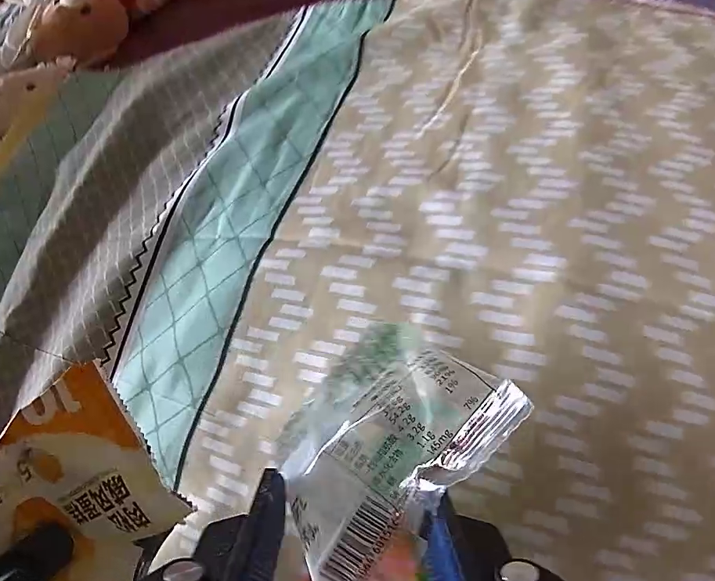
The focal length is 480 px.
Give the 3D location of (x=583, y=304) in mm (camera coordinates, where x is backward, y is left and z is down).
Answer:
(-176, -89, 3)

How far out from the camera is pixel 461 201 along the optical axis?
0.719 ft

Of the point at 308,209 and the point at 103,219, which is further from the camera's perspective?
the point at 103,219

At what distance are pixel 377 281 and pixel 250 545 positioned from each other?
5.81 inches

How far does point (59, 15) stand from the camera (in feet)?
1.781

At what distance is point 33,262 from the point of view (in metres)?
0.325

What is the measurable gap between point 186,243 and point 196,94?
0.541 feet

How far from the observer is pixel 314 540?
11.9 cm

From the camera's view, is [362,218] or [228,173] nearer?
[362,218]

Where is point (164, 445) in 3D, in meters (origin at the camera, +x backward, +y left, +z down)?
(-0.216, 0.096, 0.074)

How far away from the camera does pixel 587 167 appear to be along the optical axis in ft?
0.669

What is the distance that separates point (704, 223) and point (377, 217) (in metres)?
0.154

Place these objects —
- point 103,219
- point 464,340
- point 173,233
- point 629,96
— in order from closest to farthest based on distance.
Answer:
point 464,340 < point 629,96 < point 173,233 < point 103,219

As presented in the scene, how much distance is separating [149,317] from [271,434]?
11.9 cm

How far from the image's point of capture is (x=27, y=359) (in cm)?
29.8

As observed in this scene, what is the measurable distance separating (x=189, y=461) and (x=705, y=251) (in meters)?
0.250

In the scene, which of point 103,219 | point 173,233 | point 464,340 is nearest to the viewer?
point 464,340

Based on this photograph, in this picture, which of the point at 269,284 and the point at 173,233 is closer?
the point at 269,284

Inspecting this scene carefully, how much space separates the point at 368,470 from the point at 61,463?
0.118 meters

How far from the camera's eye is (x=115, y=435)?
0.160 meters

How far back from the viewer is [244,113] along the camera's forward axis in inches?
12.58

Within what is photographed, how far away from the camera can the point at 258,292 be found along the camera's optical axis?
0.775ft

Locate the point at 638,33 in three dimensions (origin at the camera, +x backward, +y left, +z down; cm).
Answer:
(-23.5, -17.4, -17.0)
